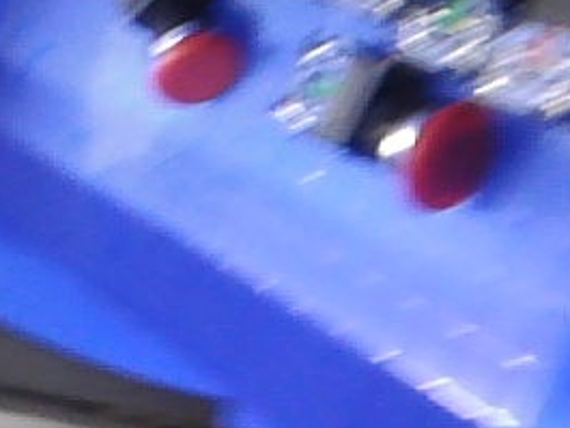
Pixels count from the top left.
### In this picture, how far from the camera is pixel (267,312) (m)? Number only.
0.406

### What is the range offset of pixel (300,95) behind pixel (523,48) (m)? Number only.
0.075

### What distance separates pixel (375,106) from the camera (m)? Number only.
0.363

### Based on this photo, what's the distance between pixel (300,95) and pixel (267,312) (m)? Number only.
0.083

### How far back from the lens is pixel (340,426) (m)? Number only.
0.376

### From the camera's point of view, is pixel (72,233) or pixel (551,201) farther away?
pixel (72,233)

